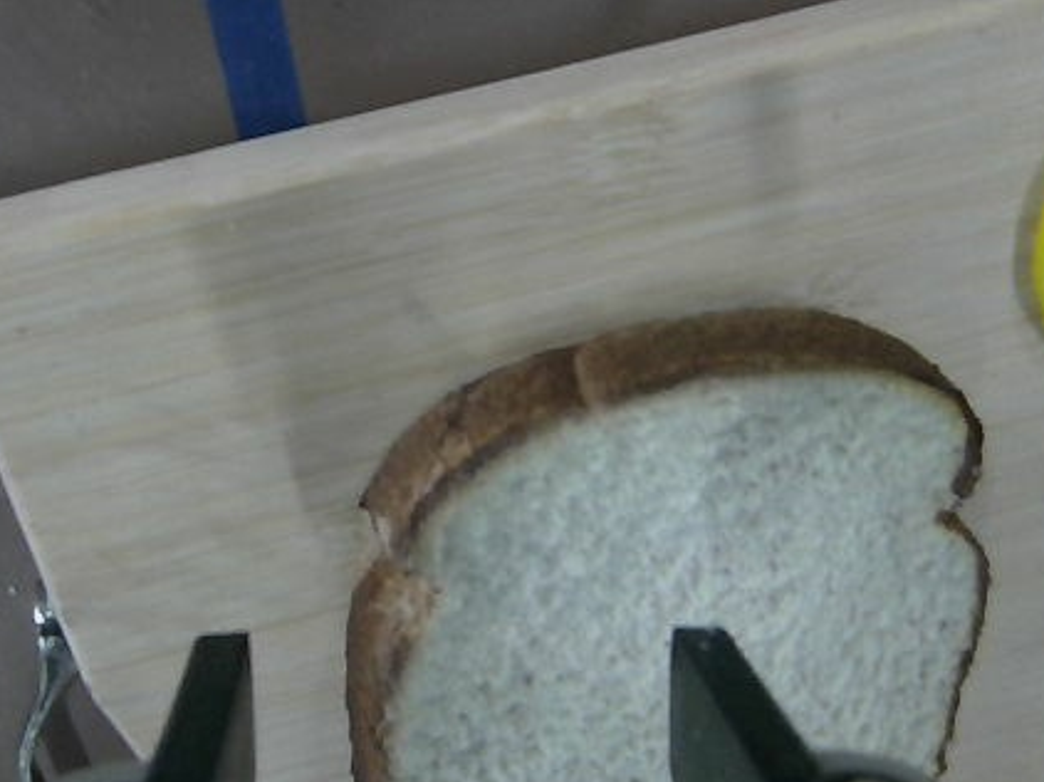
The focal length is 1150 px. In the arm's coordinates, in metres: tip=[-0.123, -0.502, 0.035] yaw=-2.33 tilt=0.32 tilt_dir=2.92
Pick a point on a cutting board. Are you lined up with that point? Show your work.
Cutting board: at (201, 337)
Spot straight below the gripper: (438, 632)
Gap right in the image: about -0.031 m
Gap up in the image: about 0.048 m
Image right, in the arm's axes = (cos(yaw), sin(yaw)) = (cos(-2.33), sin(-2.33)) = (-0.688, -0.725)
Image up, in the arm's axes = (-sin(yaw), cos(yaw)) = (0.725, -0.688)
Move = gap right * image right + gap up * image up = -0.031 * (-0.688, -0.725) + 0.048 * (0.725, -0.688) = (0.056, -0.011) m
Target = tip + move = (-0.123, -0.502) + (0.056, -0.011) = (-0.067, -0.513) m
Length of the move = sqrt(0.056^2 + (-0.011)^2) = 0.057 m
Lined up (within 0.02 m)? 0.057 >= 0.02, so no
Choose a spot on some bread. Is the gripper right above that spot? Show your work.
Bread: at (755, 473)
Spot straight below the gripper: (438, 632)
Gap right in the image: about 0.048 m
Gap up in the image: about 0.022 m
Image right, in the arm's axes = (cos(yaw), sin(yaw)) = (cos(-2.33), sin(-2.33)) = (-0.688, -0.725)
Image up, in the arm's axes = (-sin(yaw), cos(yaw)) = (0.725, -0.688)
Move = gap right * image right + gap up * image up = 0.048 * (-0.688, -0.725) + 0.022 * (0.725, -0.688) = (-0.017, -0.050) m
Target = tip + move = (-0.123, -0.502) + (-0.017, -0.050) = (-0.140, -0.552) m
Length of the move = sqrt((-0.017)^2 + (-0.050)^2) = 0.053 m
Lined up (within 0.02 m)? 0.053 >= 0.02, so no
